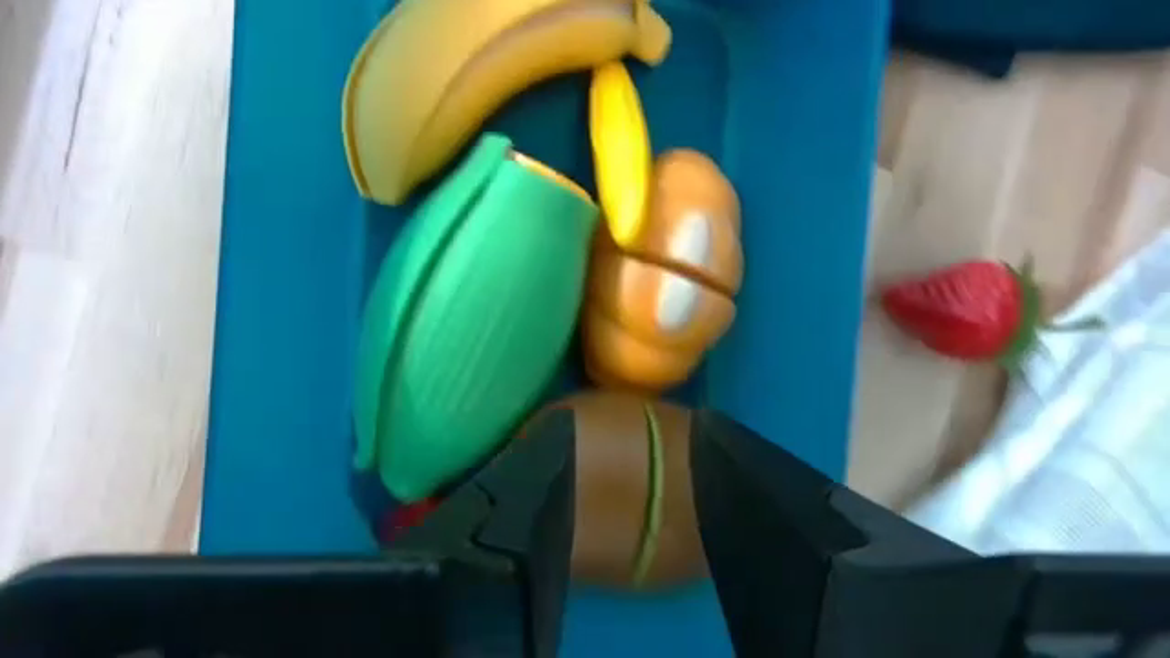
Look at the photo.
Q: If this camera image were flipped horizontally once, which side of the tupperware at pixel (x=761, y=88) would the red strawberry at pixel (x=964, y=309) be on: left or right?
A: Left.
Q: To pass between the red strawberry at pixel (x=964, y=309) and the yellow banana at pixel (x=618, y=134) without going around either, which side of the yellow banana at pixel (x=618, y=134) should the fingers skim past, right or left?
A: Right.
